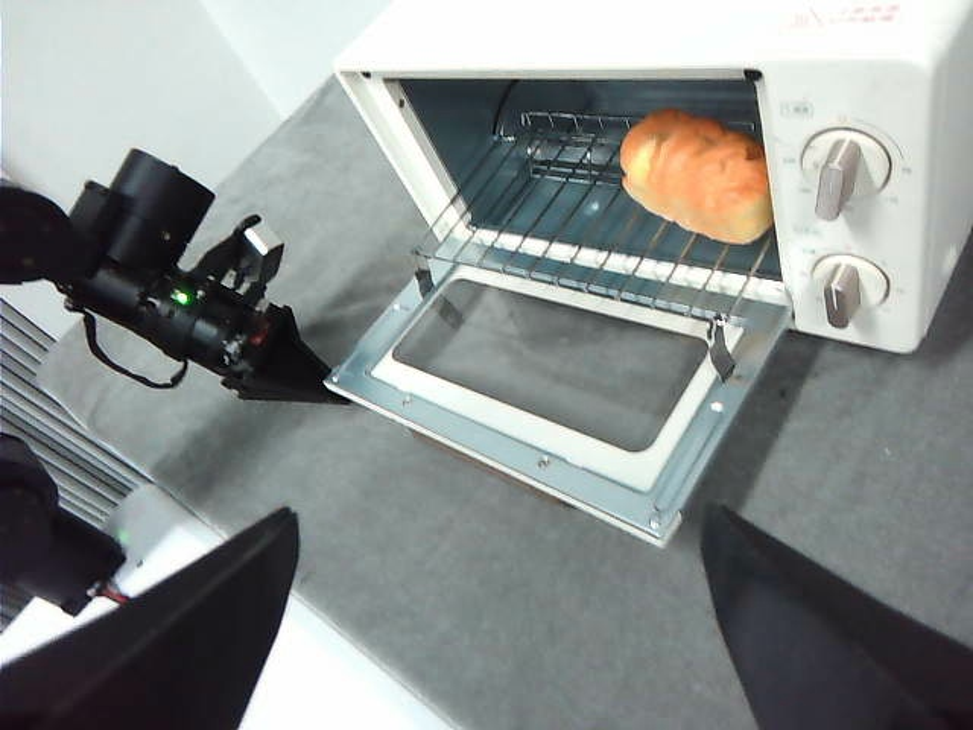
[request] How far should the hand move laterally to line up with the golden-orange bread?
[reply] Right: 10.9 cm.
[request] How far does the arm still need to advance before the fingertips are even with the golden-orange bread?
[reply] ~28.6 cm.
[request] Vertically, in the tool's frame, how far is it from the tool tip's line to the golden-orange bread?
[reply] Up: 3.2 cm.
